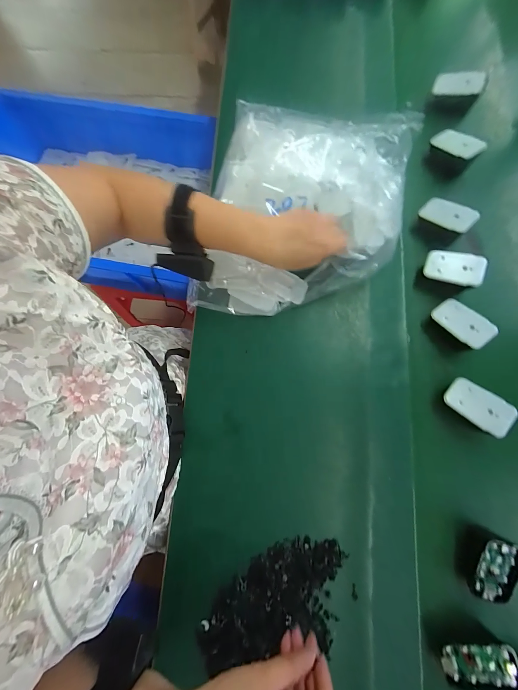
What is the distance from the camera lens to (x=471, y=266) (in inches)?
13.99

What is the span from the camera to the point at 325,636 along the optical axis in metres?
0.30

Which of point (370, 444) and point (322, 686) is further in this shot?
point (370, 444)

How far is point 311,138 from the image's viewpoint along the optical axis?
0.37m

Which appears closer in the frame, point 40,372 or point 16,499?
point 16,499

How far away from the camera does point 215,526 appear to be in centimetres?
35.4

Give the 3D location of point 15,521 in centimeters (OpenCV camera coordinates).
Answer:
(-13.0, 9.4, 14.7)

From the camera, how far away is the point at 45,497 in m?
0.17

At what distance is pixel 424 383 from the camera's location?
14.76 inches

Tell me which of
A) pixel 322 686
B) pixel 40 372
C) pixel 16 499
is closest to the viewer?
pixel 16 499

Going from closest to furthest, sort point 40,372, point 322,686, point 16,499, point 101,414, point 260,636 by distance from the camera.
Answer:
1. point 16,499
2. point 40,372
3. point 101,414
4. point 322,686
5. point 260,636

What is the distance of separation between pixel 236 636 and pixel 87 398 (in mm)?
321

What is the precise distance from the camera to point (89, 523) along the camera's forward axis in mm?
187

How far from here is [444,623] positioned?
306mm

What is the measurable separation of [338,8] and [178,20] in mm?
1446

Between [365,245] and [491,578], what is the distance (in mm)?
413

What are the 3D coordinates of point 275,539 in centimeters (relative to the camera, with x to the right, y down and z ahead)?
(2.1, 23.9, 33.7)

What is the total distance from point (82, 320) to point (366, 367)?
1.075ft

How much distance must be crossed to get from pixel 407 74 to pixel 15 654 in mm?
1772

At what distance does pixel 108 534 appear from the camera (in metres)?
0.19

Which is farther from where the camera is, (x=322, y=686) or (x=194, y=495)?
(x=194, y=495)

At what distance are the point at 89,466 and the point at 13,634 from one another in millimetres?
93

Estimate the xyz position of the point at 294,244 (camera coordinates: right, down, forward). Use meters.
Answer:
(0.040, -0.115, 0.313)
